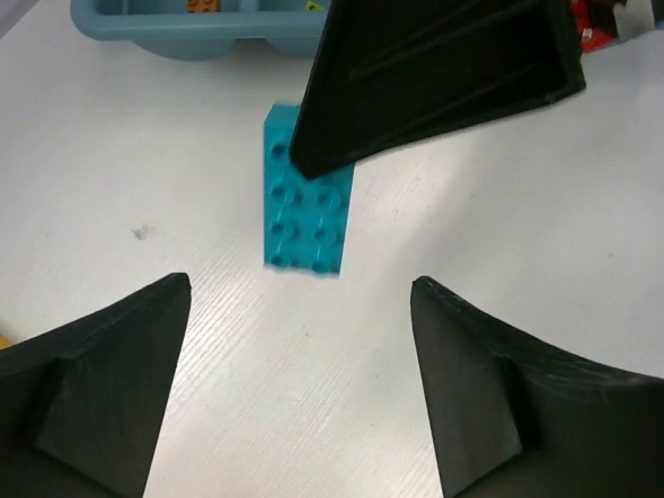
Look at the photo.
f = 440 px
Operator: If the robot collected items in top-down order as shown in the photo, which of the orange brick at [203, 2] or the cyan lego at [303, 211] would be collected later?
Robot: the cyan lego
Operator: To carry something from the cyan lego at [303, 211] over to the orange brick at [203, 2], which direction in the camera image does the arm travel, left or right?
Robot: left
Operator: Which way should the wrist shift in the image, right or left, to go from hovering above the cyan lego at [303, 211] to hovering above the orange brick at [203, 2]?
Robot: left
